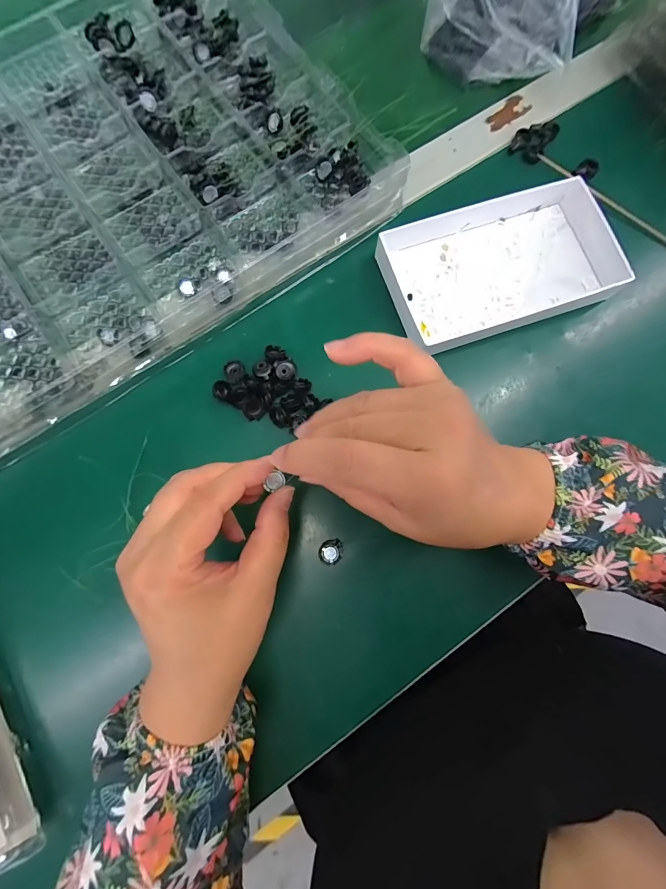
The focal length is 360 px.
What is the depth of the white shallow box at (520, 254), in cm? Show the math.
Endpoints: (392, 298), (611, 227)
Real size ≈ 18.8 cm
Size in pixels = √((611 − 392)² + (298 − 227)²) = 230 px
Depth = focal length × real size ÷ size in pixels = 360 × 18.8 ÷ 230 = 29.4 cm
